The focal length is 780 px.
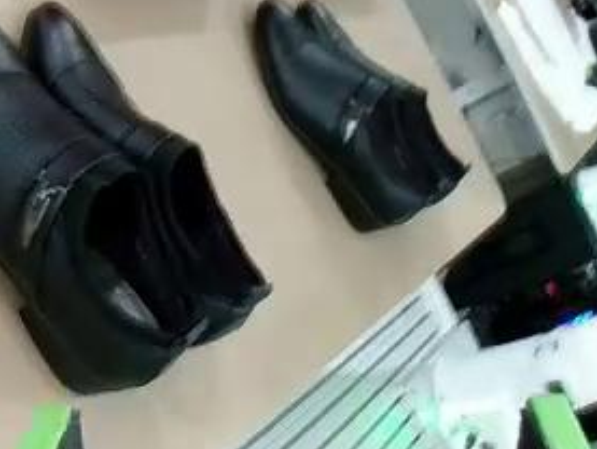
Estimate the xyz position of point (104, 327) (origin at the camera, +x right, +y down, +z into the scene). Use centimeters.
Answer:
(-10.8, 5.7, 42.5)

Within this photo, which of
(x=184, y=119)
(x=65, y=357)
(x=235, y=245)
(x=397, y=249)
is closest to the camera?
(x=65, y=357)

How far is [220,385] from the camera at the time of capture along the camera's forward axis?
58.2 centimetres

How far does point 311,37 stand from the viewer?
0.81 meters

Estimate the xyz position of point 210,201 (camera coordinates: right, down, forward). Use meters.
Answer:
(-0.059, -0.015, 0.520)

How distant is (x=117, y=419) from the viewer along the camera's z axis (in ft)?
1.63

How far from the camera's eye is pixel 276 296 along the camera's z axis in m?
0.68

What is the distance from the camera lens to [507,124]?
214.7 cm

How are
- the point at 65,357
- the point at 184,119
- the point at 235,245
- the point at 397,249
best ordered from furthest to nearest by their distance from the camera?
the point at 397,249 > the point at 184,119 > the point at 235,245 > the point at 65,357

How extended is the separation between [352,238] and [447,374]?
1.154 ft

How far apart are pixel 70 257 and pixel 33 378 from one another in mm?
93

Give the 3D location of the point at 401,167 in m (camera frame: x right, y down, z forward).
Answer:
(0.103, -0.057, 0.774)

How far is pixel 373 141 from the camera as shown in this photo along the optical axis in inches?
30.10

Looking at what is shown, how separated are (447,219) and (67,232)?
2.165ft

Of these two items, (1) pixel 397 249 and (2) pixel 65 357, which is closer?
(2) pixel 65 357

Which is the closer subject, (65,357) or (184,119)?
(65,357)

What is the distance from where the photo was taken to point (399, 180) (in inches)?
30.21

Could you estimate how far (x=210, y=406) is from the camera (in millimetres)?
566

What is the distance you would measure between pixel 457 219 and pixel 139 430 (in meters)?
0.63

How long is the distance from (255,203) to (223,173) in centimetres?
4.3

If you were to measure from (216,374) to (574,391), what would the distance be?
556 millimetres

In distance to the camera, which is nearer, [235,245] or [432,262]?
[235,245]

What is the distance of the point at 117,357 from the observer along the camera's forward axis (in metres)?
0.44
